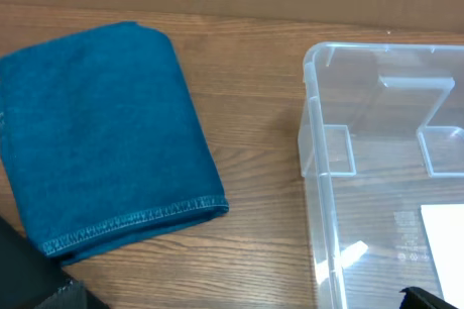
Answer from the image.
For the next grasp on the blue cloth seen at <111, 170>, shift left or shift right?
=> left
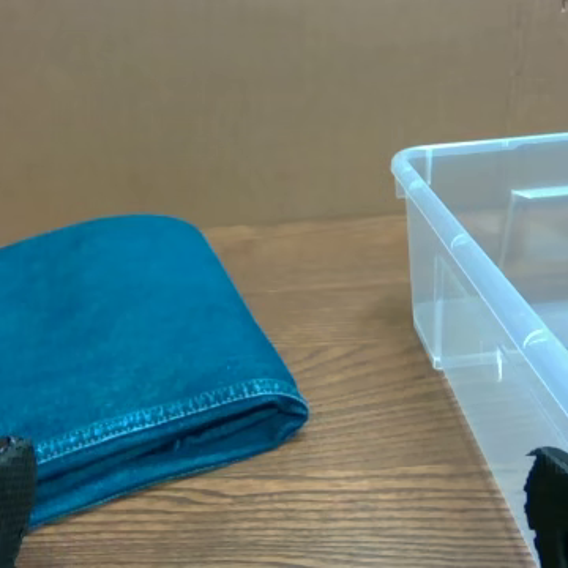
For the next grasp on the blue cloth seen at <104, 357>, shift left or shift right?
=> left
